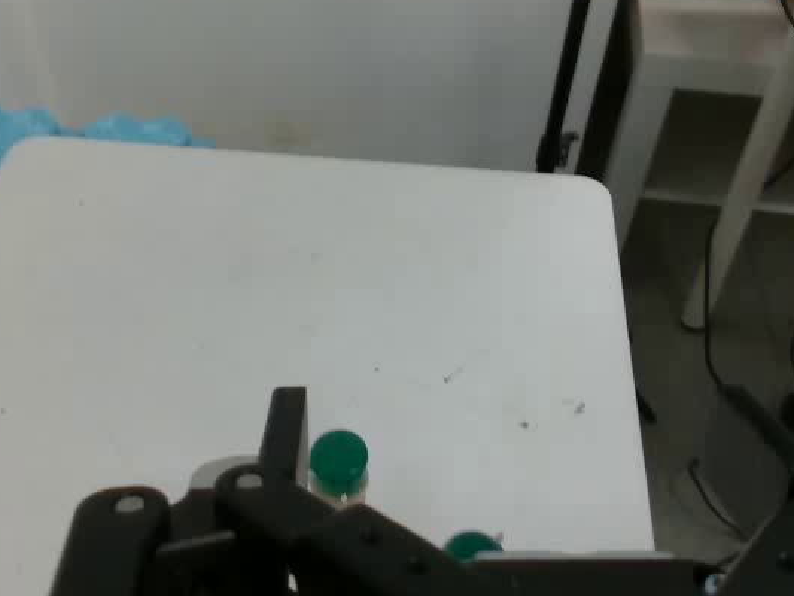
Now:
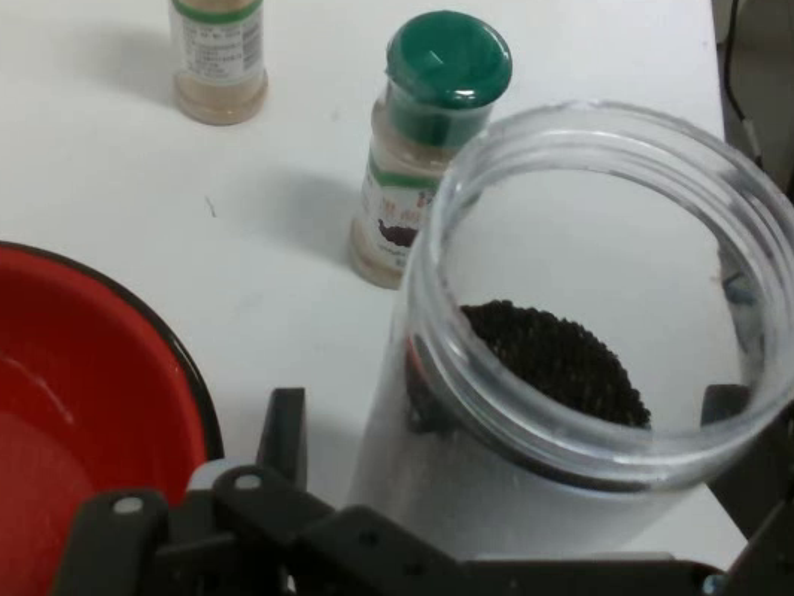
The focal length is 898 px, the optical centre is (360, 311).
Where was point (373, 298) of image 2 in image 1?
out of view
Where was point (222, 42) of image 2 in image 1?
hidden
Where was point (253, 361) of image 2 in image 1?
out of view
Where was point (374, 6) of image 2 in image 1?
[426, 457]
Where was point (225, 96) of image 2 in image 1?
hidden
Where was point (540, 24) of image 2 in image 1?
[531, 460]
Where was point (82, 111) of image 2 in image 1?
hidden
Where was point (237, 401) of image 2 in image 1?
out of view
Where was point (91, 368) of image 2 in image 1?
out of view
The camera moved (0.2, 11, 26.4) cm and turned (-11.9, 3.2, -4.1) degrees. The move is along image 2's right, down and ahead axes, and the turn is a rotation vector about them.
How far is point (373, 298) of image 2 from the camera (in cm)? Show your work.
Same point in image 1: out of view, so can't triangulate
Estimated depth: about 33.8 cm
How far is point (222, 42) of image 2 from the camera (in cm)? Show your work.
Same point in image 1: hidden, so can't triangulate
Estimated depth: about 33.3 cm
